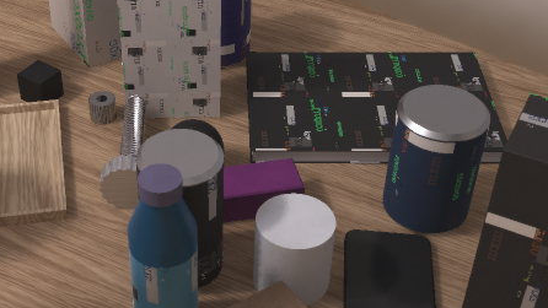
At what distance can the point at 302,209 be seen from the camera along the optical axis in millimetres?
744

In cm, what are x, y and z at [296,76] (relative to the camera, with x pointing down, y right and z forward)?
(-7.9, 2.3, 96.8)

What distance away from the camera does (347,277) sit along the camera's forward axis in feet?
2.522

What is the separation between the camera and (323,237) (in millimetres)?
721

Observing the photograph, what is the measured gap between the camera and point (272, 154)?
2.890 ft

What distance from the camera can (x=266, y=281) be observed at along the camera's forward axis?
74.6 centimetres

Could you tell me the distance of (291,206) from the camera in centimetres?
74.6

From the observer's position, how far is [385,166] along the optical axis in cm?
89.0

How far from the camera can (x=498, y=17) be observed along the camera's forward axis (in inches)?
9.29

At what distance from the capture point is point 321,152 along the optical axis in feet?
2.896
